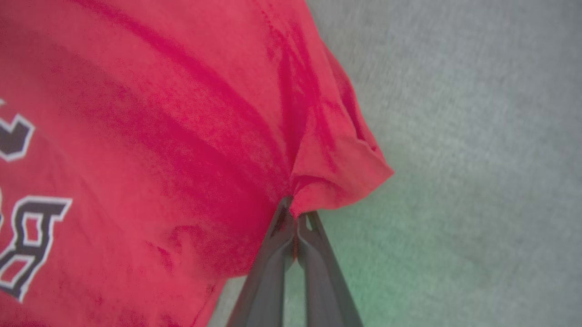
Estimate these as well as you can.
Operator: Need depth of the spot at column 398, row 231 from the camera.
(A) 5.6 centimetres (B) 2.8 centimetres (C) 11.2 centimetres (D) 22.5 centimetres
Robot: (C)
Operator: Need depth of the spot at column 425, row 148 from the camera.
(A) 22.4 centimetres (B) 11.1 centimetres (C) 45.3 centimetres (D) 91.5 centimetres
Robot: (B)
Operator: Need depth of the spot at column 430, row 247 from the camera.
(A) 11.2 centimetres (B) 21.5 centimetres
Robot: (A)
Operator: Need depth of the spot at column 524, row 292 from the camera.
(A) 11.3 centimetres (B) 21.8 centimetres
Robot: (A)
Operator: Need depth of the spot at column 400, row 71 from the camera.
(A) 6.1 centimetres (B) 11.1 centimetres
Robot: (B)
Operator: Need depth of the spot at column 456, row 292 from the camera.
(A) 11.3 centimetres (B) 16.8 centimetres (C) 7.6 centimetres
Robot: (A)
